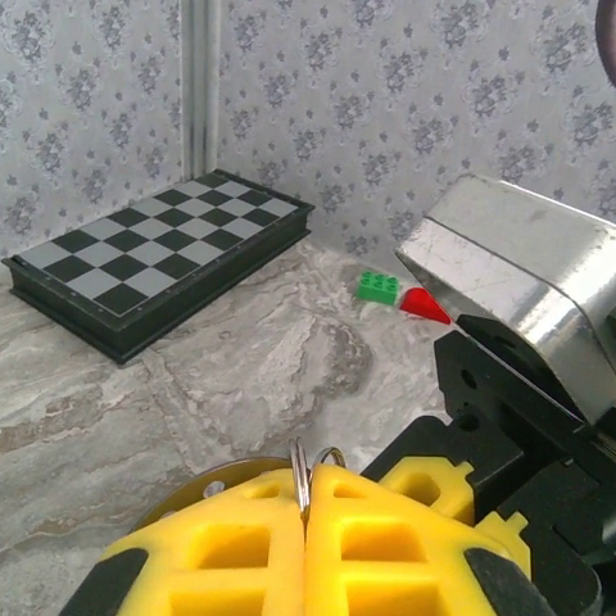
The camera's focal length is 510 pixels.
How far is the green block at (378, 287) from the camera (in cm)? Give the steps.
Physical size ≈ 4.8 cm
Edges: (359, 283), (396, 291)
Apparent size = √((396 - 359)² + (291 - 283)²) = 38 px
Depth = focal length · physical size / apparent size = 510 · 4.8 / 38 = 64.4 cm
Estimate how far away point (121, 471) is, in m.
0.405
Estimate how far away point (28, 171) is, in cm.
60.6
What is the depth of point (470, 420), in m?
0.141
